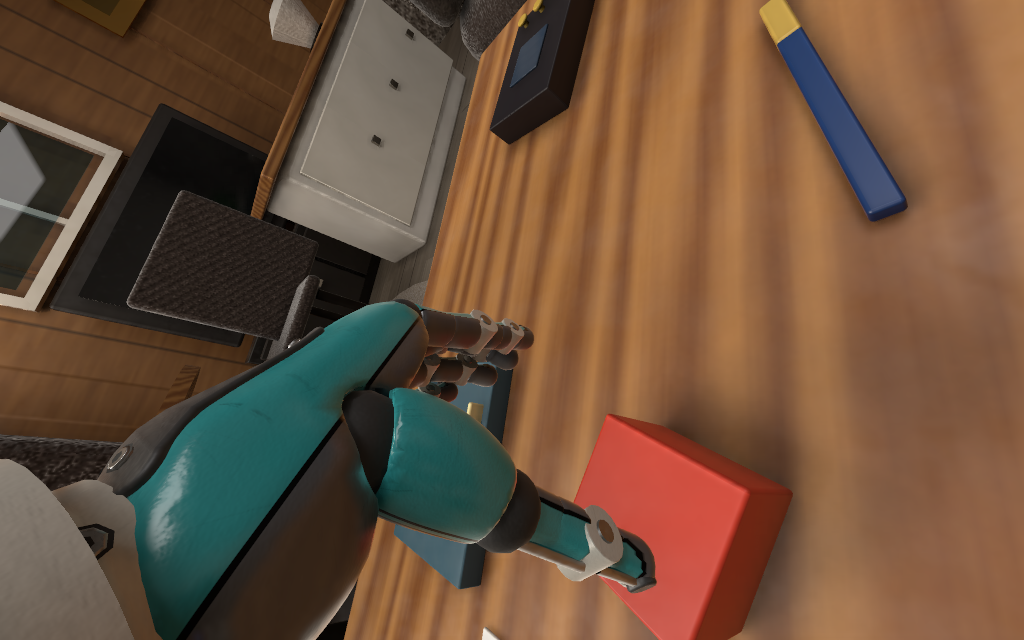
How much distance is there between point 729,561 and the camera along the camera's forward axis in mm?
131

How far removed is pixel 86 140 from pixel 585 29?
2915mm

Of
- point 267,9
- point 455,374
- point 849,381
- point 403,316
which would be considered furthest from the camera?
point 267,9

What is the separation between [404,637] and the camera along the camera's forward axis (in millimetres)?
343

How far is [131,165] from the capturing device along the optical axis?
1.904 m

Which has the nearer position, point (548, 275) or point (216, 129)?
point (548, 275)

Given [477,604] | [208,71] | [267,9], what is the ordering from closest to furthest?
[477,604]
[208,71]
[267,9]

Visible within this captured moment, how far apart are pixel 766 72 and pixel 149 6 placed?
3613 mm

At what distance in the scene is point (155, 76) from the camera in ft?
7.247

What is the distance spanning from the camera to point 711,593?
5.08 inches

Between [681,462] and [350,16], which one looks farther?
[350,16]

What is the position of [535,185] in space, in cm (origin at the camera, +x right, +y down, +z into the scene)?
(2.6, -15.1, 40.4)

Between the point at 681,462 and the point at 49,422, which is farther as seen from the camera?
the point at 49,422

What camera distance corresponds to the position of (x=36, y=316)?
1.804 meters

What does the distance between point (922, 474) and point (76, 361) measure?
298.3cm

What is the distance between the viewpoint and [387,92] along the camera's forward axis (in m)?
1.894

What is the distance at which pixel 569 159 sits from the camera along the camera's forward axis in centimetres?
36.8

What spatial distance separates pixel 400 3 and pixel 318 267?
2.403 m

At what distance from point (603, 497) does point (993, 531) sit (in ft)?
0.422

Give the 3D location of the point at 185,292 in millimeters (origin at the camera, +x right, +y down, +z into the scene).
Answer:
(-1216, -102, 1336)

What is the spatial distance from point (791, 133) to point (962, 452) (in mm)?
175

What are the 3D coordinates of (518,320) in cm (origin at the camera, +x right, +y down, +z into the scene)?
(0.6, 0.0, 35.4)

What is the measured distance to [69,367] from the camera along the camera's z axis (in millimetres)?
1852
